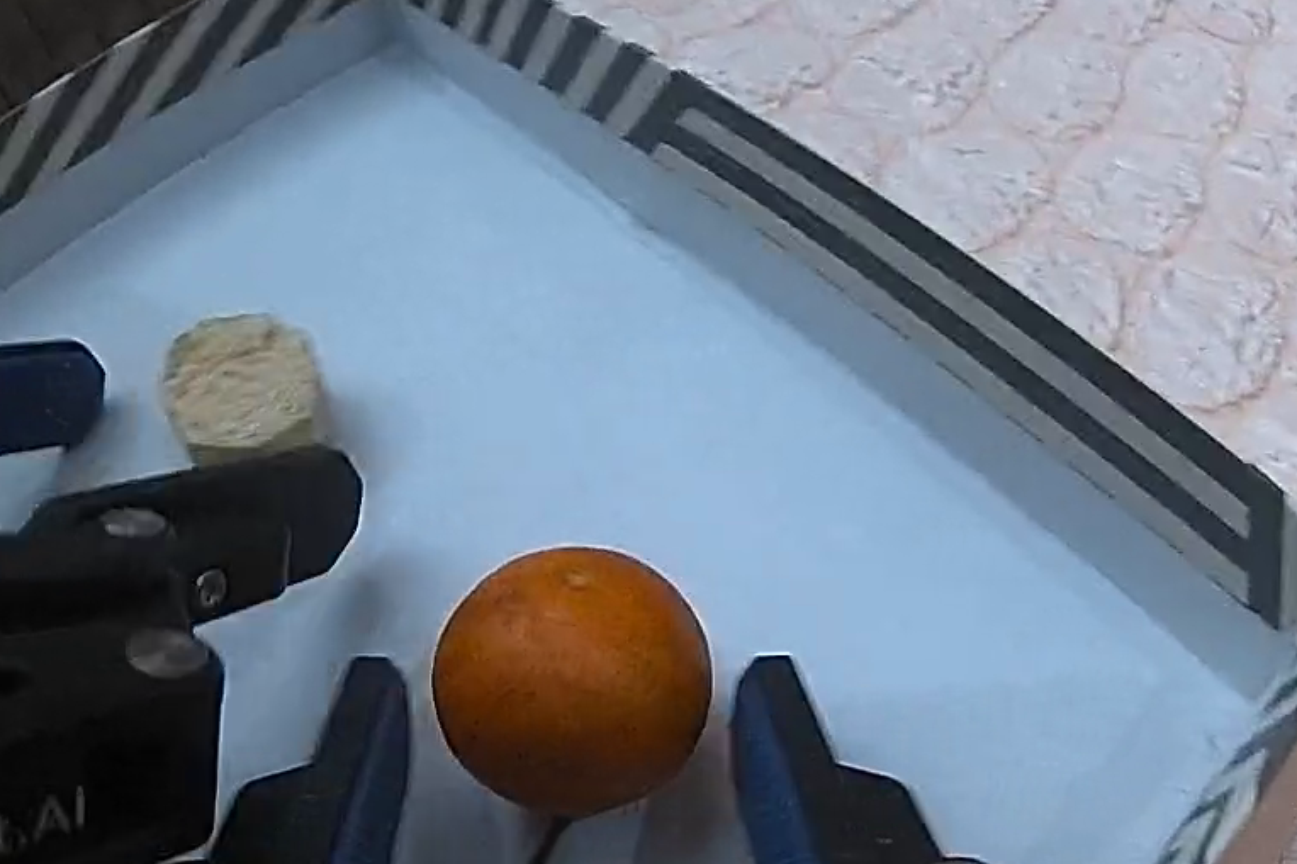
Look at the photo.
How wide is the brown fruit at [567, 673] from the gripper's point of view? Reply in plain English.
Something like 0.031 m.
